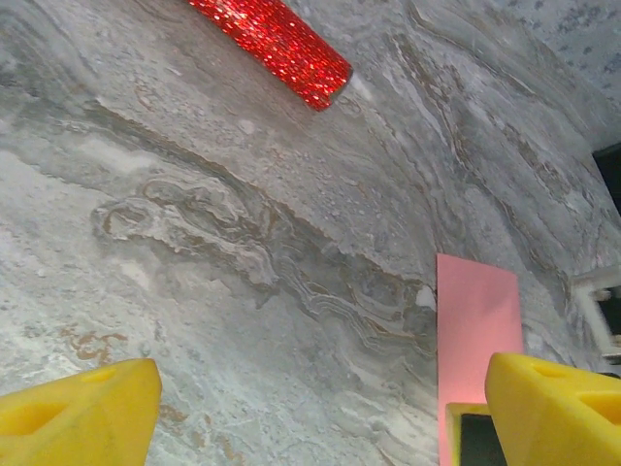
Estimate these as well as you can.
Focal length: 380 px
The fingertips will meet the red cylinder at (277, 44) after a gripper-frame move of 2.8cm left, 7.6cm up and 19.9cm forward.
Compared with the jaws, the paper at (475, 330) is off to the right.
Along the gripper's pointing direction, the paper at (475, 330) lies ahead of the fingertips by 17.5cm.
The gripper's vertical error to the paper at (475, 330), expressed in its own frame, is 13.1cm down.
